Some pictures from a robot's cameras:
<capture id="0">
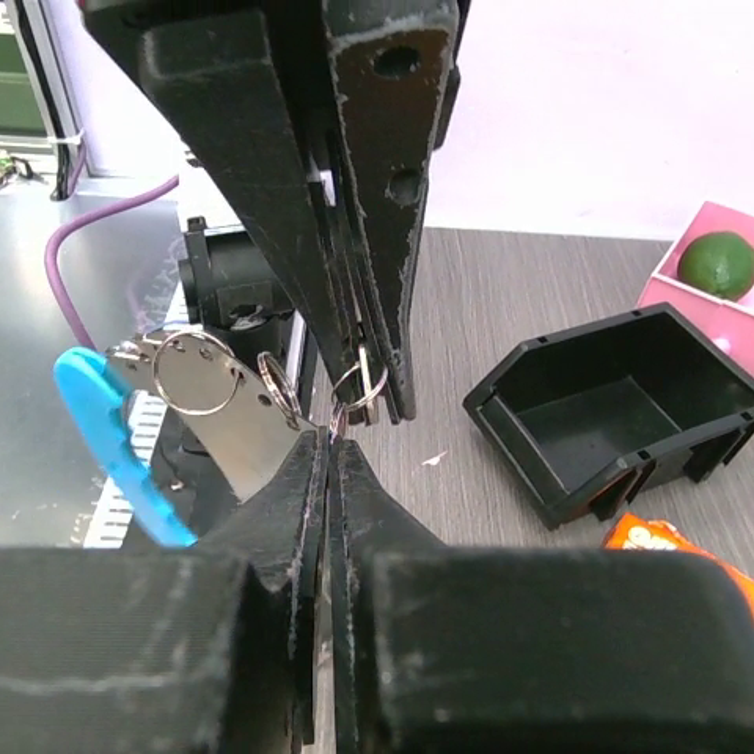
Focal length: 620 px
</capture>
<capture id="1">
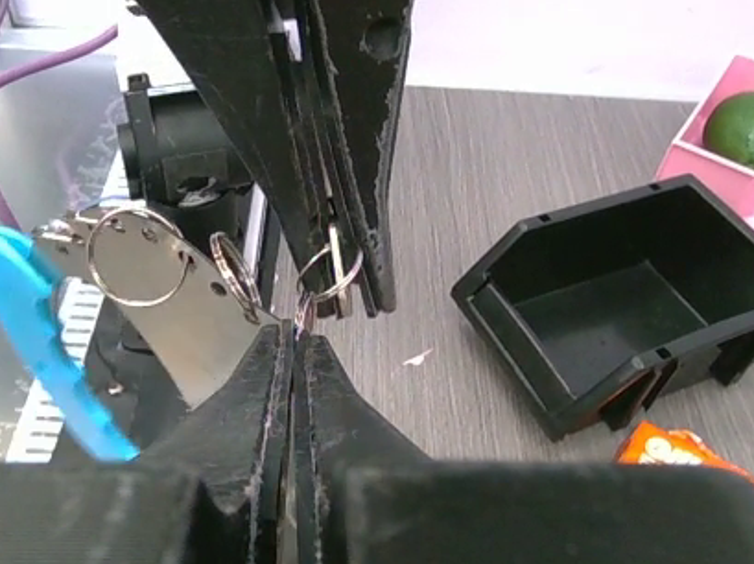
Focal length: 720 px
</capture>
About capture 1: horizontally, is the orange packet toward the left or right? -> right
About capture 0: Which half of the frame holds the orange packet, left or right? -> right
